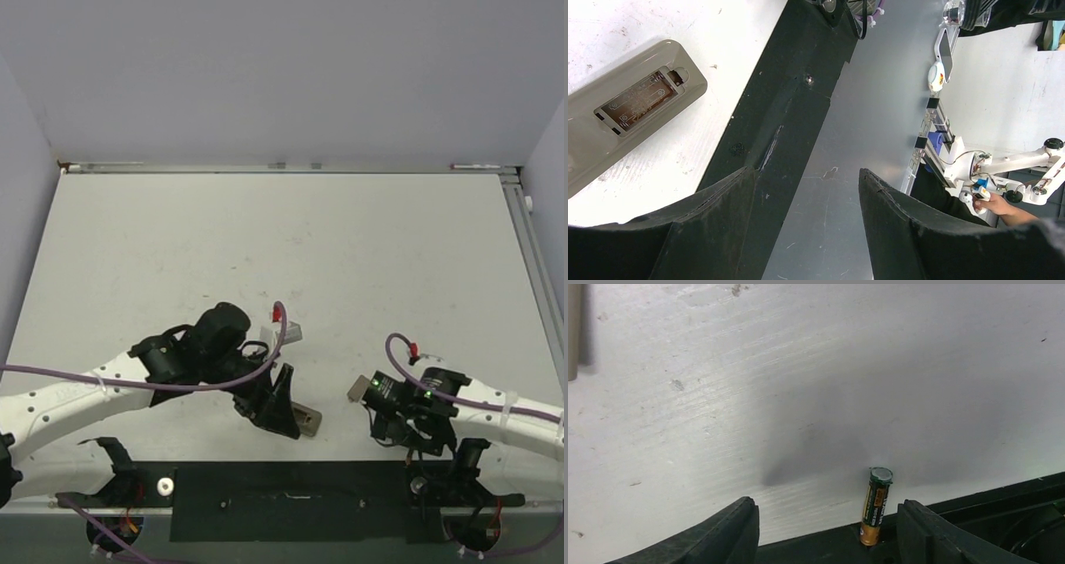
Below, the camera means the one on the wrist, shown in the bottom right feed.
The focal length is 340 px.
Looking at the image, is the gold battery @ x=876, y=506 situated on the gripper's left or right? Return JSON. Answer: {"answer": "right"}
